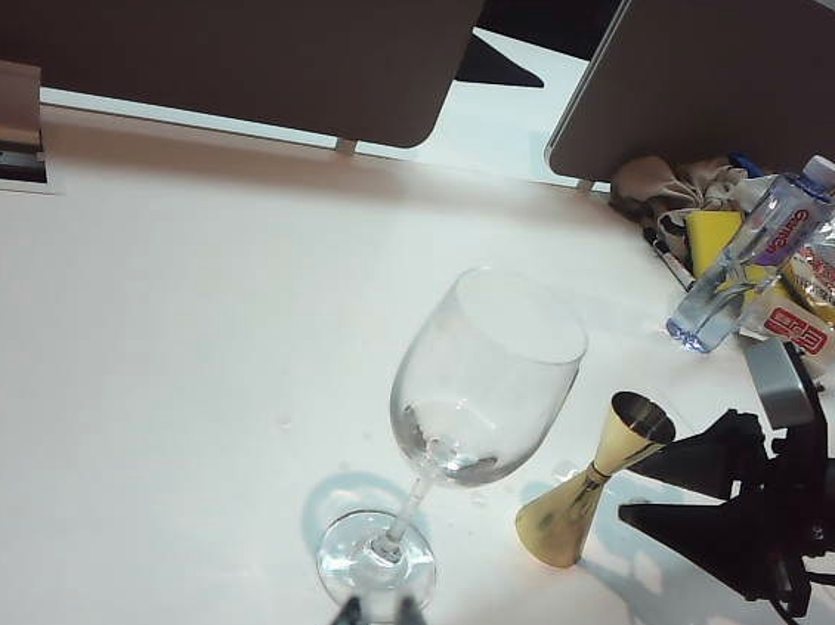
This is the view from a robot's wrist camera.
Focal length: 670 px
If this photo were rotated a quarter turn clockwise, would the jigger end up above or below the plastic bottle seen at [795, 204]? above
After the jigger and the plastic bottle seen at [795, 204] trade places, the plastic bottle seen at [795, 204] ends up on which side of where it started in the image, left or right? left
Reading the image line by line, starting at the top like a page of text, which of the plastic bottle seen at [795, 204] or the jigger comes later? the jigger
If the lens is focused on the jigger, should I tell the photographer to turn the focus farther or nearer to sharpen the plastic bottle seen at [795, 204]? farther
